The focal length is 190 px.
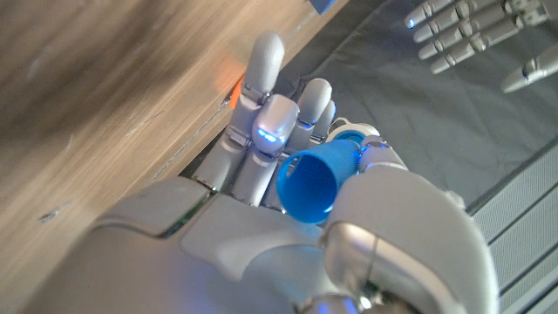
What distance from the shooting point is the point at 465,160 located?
26.86 inches

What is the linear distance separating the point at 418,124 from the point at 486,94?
0.791 ft

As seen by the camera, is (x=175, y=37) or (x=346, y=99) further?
(x=346, y=99)

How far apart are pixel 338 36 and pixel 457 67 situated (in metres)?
0.398

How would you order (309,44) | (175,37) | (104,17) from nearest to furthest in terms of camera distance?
1. (104,17)
2. (175,37)
3. (309,44)

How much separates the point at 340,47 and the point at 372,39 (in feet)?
0.327

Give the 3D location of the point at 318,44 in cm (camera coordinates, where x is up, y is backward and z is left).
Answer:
(31.8, -57.0, -12.7)

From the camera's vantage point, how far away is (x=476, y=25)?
234mm

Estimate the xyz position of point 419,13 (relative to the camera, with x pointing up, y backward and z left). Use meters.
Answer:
(0.189, -0.267, -0.199)

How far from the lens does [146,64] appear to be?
114 millimetres

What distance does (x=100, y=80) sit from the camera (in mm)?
95

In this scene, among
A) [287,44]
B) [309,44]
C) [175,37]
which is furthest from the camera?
[309,44]

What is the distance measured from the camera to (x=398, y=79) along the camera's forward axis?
1.987ft

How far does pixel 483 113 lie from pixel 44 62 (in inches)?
38.61

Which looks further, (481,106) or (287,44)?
(481,106)

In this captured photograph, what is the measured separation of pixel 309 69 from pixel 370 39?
19.6cm

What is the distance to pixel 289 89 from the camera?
0.586 m

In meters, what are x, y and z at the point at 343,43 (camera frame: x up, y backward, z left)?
(0.325, -0.573, -0.201)

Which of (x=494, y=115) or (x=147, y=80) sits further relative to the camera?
(x=494, y=115)

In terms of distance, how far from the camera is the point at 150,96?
150mm

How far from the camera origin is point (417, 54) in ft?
1.951

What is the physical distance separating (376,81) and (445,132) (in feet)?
0.992

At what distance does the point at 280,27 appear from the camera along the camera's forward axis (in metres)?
0.287
